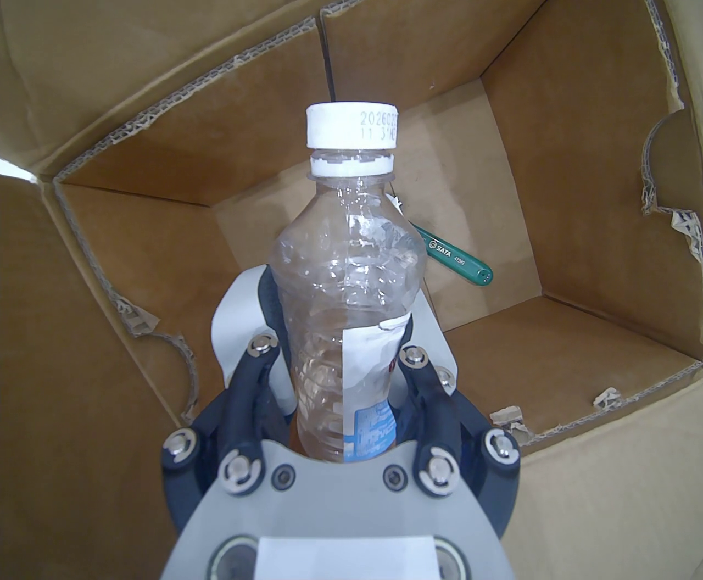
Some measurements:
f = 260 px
[request] whether the box at (576, 193) is farther from the viewer than the spot at (244, 340)
Answer yes or no.
[reply] Yes.
[request] Tell me how far it is between the box at (576, 193) and the spot at (244, 340). Answer in a sentence.
[reply] The distance is about 258 mm.
[request] Give me the range from the camera to the spot at (512, 457). Answer in a sentence.
[reply] I'd estimate 67 mm.
[request] Estimate the camera's range to the spot at (517, 229). Tell me briefly.
[reply] About 272 mm from the camera.
[request] Looking at this photo, is the spot at (559, 145) or the spot at (511, 290) farther from where the picture was taken? Tell me briefly.
[reply] the spot at (511, 290)
[request] Depth of the spot at (526, 121) from the viewer? Tell me briefly.
[reply] 214 mm from the camera.
[request] How much distance lies between the spot at (517, 229) and the spot at (511, 290), point to point? Tell me briefly.
[reply] About 65 mm apart.
[request] The spot at (554, 206) is how far from the camera? Tell me briefly.
[reply] Looks like 221 mm.
